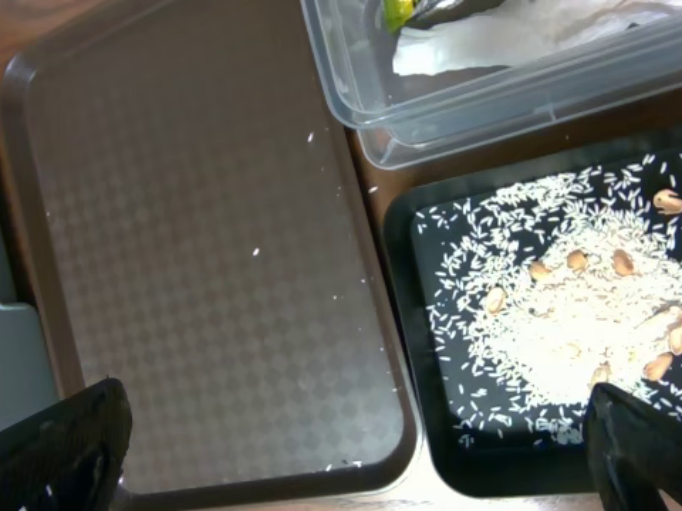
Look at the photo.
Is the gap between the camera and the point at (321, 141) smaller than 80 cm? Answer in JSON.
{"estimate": true}
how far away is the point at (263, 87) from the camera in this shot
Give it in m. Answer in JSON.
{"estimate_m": 0.340}
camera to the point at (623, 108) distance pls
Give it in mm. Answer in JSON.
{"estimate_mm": 268}
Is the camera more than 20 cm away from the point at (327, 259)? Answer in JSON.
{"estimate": true}
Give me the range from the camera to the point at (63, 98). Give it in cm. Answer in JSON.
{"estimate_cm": 40.1}
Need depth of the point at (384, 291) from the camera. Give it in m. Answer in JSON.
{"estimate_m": 0.315}
